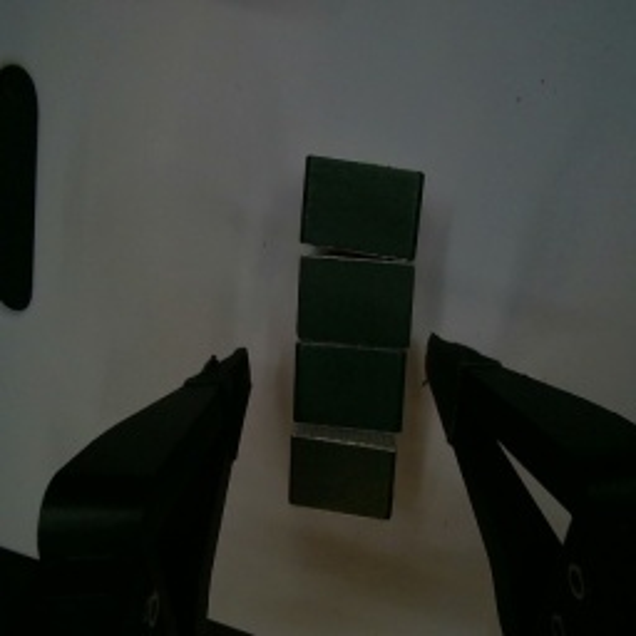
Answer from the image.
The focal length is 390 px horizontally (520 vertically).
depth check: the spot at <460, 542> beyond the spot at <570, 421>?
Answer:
yes
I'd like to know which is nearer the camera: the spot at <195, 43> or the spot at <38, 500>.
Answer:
The spot at <195, 43> is nearer the lens.
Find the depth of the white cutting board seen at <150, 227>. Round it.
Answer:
Around 0.19 metres.
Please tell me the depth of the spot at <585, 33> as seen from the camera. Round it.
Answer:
Somewhere near 0.15 metres.
